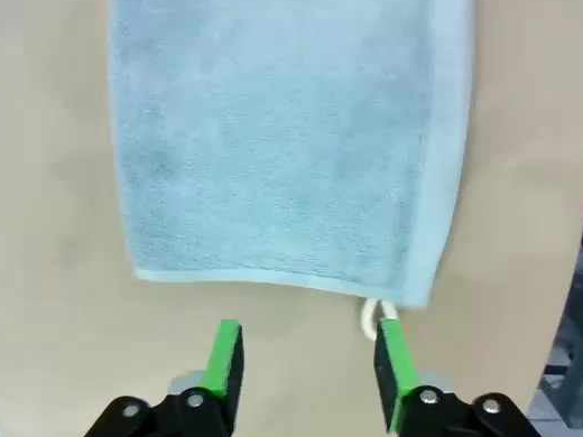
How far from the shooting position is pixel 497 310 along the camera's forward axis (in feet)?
0.717

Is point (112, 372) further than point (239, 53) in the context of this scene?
Yes

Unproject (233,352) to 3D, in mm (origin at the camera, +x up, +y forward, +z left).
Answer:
(-43, 126, 19)

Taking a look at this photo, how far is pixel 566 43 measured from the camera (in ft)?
0.540

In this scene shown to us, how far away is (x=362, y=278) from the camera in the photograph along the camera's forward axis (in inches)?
8.83

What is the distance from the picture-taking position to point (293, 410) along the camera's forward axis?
0.268 m

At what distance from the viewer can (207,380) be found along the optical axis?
11.2 centimetres

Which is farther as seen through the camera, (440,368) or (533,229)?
(440,368)

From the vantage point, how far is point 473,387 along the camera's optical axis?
0.238 m

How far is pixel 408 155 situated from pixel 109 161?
175mm

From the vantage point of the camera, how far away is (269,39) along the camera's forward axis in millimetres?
193

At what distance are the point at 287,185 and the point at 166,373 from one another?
17.3 centimetres

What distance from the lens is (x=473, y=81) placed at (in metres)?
0.182

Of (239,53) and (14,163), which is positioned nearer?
(239,53)

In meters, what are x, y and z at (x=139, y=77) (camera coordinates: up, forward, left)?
(0.081, 0.211, 0.086)

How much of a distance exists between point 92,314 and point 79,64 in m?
0.179

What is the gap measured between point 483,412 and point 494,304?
14.6 centimetres

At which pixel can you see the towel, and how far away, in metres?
(283, 122), 0.206 metres
